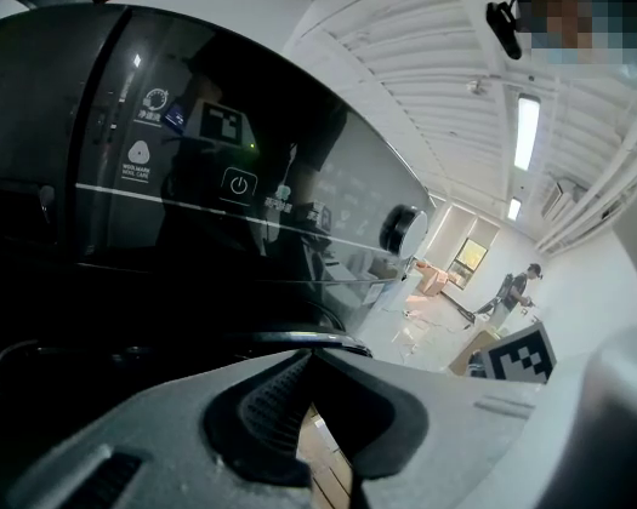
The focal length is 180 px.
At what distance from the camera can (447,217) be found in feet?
16.579

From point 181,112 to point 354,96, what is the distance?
13.057 feet

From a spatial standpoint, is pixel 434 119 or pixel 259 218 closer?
pixel 259 218

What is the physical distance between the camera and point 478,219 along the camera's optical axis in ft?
14.705

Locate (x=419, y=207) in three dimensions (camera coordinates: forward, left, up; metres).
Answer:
(0.216, -0.128, 0.060)

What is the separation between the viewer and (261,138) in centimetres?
8.3

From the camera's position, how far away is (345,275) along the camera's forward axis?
0.187 meters

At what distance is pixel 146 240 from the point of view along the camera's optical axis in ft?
0.289

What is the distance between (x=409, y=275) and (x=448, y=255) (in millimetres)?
3467

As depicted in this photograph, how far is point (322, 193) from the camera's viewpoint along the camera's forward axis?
0.399ft

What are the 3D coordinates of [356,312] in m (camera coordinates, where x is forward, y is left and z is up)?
(0.250, -0.054, -0.081)

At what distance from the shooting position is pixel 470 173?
10.549 ft

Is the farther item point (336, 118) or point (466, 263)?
point (466, 263)

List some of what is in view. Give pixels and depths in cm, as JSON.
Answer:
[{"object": "glossy control panel", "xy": [239, 186], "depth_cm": 8.9}]

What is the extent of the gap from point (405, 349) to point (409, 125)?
12.393 feet

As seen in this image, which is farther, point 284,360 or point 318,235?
point 318,235

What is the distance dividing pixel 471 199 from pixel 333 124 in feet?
20.725

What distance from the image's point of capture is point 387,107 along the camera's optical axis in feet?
8.770
